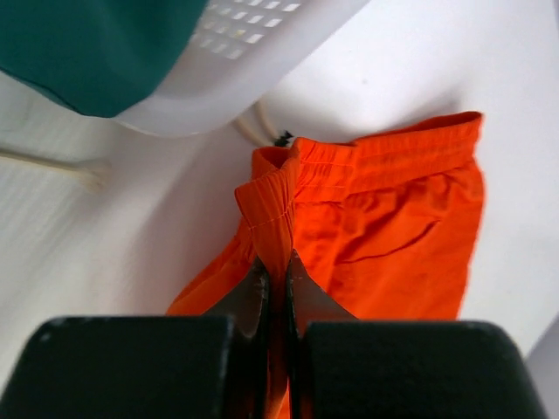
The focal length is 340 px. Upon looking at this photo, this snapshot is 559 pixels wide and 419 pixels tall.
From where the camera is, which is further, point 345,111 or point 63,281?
point 345,111

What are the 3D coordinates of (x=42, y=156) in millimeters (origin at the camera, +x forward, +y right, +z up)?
(193, -134, 29)

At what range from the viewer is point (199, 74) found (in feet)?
0.434

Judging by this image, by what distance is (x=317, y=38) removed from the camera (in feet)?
0.446

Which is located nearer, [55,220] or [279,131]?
[55,220]

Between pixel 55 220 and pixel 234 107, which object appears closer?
pixel 234 107

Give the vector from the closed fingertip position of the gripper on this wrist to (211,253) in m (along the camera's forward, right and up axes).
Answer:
(0.120, -0.053, -0.018)

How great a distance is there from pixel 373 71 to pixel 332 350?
28.4 cm

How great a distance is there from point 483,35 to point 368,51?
5.46 inches

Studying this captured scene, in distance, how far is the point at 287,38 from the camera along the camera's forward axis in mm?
133

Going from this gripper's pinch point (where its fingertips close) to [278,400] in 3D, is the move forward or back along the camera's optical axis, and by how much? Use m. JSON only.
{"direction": "back", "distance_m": 0.055}

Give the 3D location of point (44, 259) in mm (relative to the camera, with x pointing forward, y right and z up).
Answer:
(213, -147, -32)

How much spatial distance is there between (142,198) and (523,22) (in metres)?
0.394

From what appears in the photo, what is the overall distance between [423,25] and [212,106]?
0.796 ft

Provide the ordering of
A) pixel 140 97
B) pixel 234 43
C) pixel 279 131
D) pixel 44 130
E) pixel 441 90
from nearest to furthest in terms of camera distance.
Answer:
pixel 140 97 < pixel 234 43 < pixel 44 130 < pixel 279 131 < pixel 441 90

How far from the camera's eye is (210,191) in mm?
250

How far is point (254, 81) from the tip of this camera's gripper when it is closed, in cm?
6.9

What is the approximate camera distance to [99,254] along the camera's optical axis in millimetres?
228

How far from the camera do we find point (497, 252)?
0.499m

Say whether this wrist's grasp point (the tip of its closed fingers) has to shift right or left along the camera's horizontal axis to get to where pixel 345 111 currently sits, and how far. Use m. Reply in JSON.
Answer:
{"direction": "right", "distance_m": 0.054}

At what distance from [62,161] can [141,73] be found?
11.8cm

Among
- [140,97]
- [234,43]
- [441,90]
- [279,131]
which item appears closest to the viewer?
[140,97]

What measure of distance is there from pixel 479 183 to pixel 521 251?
0.818ft

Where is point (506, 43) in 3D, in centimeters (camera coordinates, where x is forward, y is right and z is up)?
(34.2, 22.4, 16.4)

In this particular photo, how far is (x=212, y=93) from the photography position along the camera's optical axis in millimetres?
126

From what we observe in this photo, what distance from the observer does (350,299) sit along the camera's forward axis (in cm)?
33.5

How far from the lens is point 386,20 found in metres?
0.268
